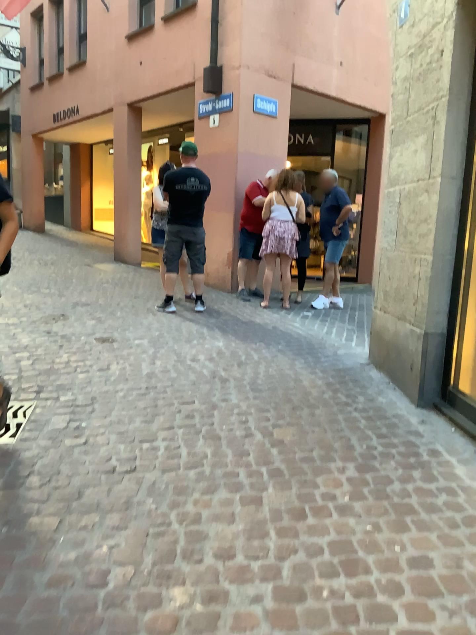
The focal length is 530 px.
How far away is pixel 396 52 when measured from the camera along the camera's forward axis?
3.69m

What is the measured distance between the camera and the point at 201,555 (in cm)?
181

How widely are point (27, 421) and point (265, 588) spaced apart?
172 centimetres

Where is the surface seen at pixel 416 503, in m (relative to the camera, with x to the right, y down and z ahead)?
(0.75, 0.80, 2.19)

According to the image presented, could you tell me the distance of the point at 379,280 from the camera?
3.91 meters

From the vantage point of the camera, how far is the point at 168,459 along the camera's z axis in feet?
8.16

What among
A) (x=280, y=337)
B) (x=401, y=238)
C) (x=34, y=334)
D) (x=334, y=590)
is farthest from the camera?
(x=280, y=337)

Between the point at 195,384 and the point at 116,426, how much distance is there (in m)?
0.81

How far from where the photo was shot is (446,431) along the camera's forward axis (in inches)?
114

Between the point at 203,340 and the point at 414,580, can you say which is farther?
the point at 203,340

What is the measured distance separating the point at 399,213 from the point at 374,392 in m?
1.23

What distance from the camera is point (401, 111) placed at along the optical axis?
11.7 ft

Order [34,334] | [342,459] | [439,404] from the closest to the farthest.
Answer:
[342,459] < [439,404] < [34,334]

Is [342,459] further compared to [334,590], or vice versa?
[342,459]

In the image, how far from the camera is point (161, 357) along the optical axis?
408cm

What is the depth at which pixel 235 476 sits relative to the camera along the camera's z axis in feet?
7.74

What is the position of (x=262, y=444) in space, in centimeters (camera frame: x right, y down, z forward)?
(13, 68, 269)

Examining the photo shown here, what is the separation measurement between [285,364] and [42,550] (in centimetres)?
251

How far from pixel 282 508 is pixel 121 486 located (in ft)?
2.24

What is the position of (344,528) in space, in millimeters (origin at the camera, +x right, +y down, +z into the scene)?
(407, 825, 1996)

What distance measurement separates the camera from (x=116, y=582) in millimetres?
1662

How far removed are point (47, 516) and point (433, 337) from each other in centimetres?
226
